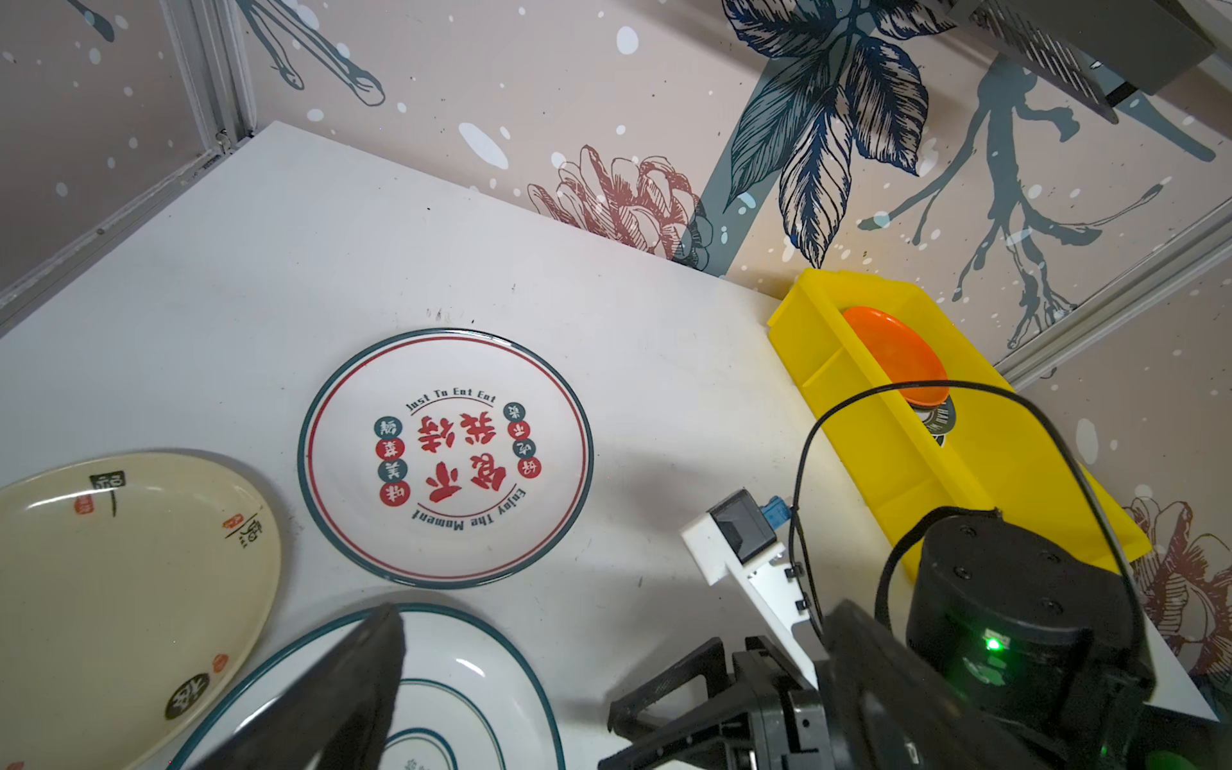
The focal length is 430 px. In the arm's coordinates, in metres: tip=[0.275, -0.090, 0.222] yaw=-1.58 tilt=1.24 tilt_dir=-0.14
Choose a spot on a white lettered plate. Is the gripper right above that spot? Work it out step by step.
White lettered plate: pixel (138, 541)
Spot straight below the gripper: (470, 734)
Error right in the image ≈ -0.190 m
Error up in the image ≈ 0.072 m
Image right, in the arm's axes = (cos(yaw), sin(yaw)) = (cos(-1.58), sin(-1.58)) = (-0.009, -1.000)
Image up, in the arm's axes = (-sin(yaw), cos(yaw)) = (1.000, -0.009)
Move = error right · image right + error up · image up = -0.190 · (-0.009, -1.000) + 0.072 · (1.000, -0.009) = (0.074, 0.189) m
Target = tip + move = (0.275, -0.090) + (0.074, 0.189) = (0.349, 0.099) m
Distance to move = √(0.074² + 0.189²) = 0.203 m
Lined up (within 0.02 m)? 0.203 ≥ 0.02, so no
